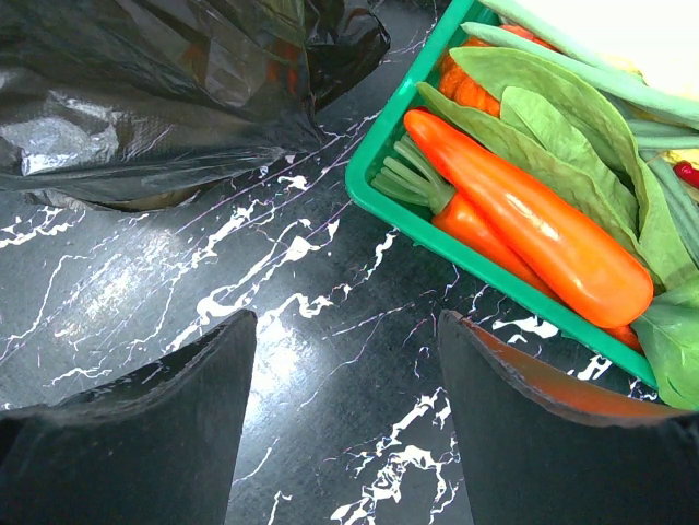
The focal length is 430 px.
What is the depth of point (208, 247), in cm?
30.8
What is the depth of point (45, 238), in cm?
30.6
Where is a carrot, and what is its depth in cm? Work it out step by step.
Location: (524, 230)
Edge pixels: (409, 111), (639, 315)
Size in the image = sqrt((639 - 409)^2 + (315 - 111)^2) = 307 px
Physical size ≈ 17.2 cm
Depth = focal length * physical size / size in the image = 430 * 17.2 / 307 = 24.1 cm
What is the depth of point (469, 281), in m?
0.312
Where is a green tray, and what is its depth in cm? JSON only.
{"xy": [382, 164], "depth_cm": 27.4}
